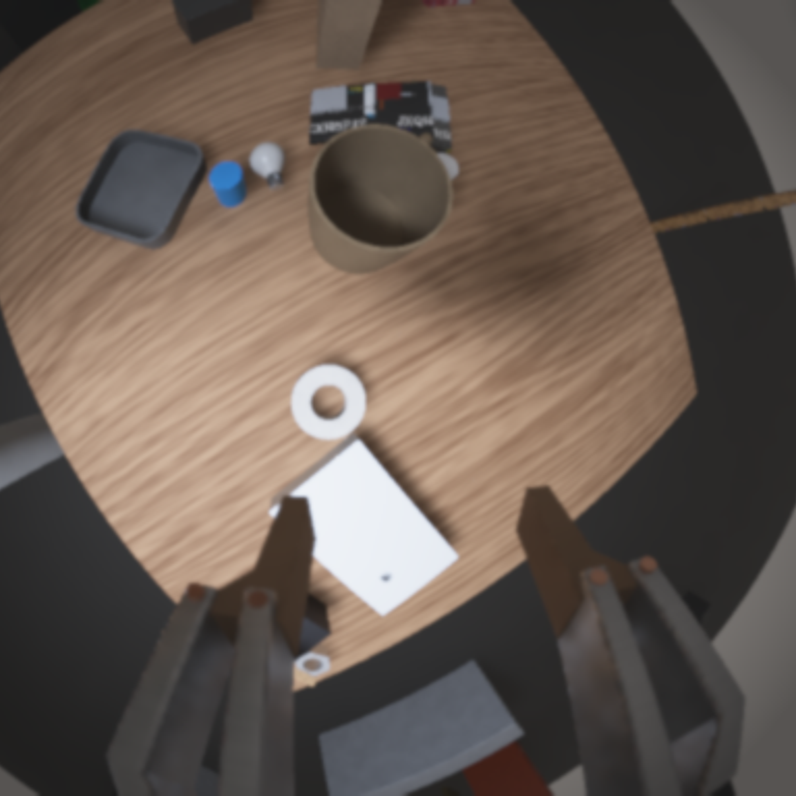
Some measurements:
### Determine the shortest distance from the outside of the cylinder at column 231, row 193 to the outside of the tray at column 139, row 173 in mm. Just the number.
21

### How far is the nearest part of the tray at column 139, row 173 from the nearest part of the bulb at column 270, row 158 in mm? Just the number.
44

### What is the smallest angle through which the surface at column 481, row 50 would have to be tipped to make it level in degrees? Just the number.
0

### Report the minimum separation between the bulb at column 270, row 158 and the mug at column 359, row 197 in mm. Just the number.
32

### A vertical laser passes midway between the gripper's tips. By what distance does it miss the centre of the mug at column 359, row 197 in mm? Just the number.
164

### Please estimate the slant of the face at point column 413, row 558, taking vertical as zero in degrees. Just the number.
90

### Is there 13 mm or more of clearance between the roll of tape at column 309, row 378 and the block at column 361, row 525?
no

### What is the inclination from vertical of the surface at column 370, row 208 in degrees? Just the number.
90

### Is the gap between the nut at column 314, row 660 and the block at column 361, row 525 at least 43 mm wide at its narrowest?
yes

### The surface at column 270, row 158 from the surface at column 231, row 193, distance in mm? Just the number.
47

